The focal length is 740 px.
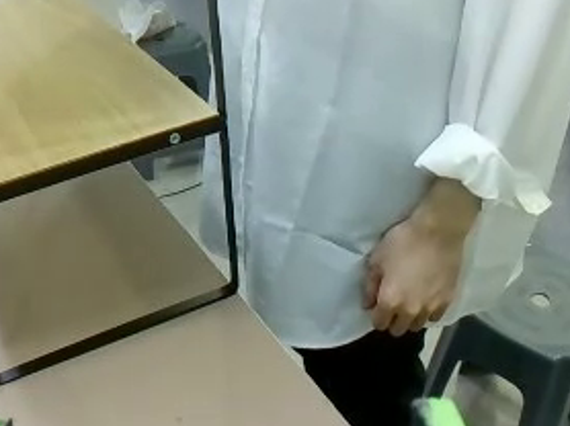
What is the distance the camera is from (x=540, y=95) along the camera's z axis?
0.575m

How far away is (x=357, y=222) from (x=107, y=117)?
288 mm

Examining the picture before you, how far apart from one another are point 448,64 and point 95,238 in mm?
345

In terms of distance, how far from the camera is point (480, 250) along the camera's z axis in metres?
0.677

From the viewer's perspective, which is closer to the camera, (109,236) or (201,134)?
(201,134)

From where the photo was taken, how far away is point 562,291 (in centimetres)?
124.1

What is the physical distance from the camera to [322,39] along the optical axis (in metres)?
0.628

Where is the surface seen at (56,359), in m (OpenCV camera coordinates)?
(-0.168, 0.110, 0.523)

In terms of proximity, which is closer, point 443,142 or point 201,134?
point 201,134

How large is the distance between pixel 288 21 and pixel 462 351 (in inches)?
30.41

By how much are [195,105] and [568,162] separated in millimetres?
2038

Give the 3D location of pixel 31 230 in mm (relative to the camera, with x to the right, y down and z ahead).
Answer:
(-236, 16, 661)

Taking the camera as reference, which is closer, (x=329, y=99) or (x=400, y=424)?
(x=329, y=99)

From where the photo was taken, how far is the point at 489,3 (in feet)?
1.805

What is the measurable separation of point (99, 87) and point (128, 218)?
0.174 meters

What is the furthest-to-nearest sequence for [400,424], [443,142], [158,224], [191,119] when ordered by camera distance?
[400,424] > [158,224] > [443,142] > [191,119]

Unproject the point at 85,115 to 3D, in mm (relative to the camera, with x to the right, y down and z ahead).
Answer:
(-138, -68, 499)

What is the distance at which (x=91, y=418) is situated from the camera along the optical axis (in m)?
0.482

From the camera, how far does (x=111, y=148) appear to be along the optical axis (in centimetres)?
46.2

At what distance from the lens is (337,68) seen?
62.9 centimetres

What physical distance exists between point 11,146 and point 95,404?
0.618ft

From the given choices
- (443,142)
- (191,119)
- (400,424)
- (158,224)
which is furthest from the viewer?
(400,424)

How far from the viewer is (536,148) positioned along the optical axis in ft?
2.004
